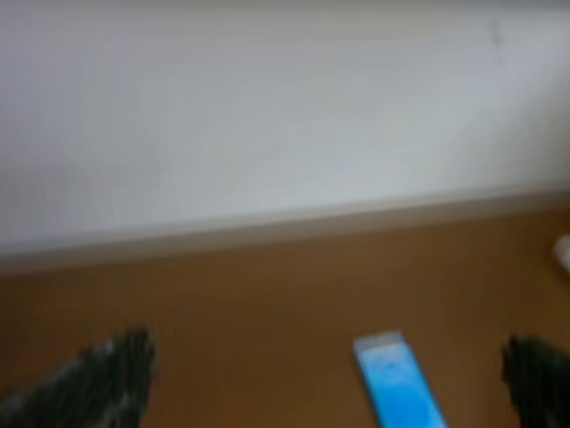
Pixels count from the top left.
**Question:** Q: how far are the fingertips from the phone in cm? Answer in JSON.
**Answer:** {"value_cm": 44.1}

